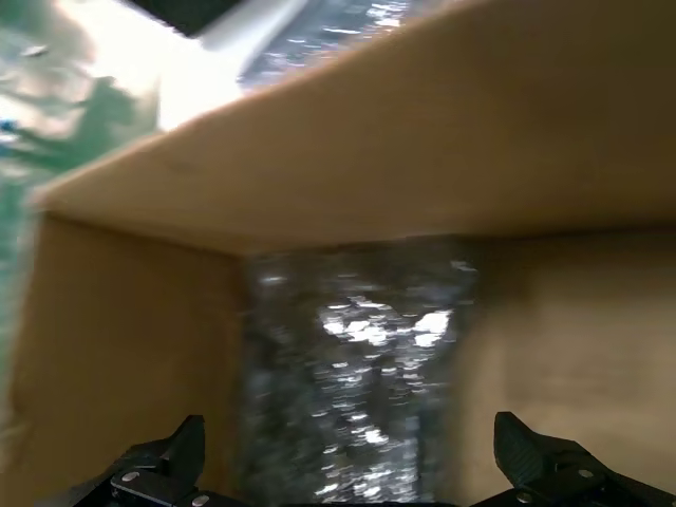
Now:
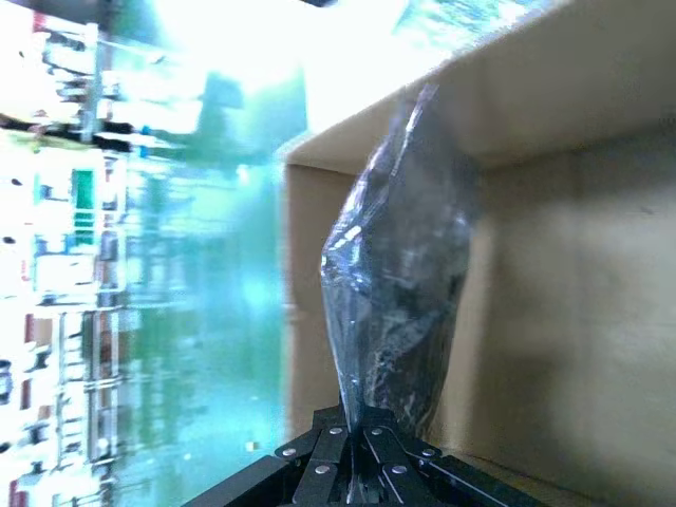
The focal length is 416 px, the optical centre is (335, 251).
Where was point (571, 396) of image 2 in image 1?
out of view
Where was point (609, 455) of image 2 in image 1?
out of view
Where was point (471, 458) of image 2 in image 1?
out of view
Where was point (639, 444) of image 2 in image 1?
out of view
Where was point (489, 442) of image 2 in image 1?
out of view
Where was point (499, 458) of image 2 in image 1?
out of view
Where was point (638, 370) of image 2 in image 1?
out of view
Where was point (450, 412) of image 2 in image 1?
out of view
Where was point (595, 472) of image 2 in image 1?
out of view
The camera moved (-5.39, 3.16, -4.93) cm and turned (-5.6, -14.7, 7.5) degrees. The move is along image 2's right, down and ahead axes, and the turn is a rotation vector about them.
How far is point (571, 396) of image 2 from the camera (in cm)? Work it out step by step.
In image 1: out of view, so can't triangulate
Depth ≈ 27.2 cm
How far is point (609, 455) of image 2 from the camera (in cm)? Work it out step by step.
In image 1: out of view, so can't triangulate
Depth ≈ 25.3 cm
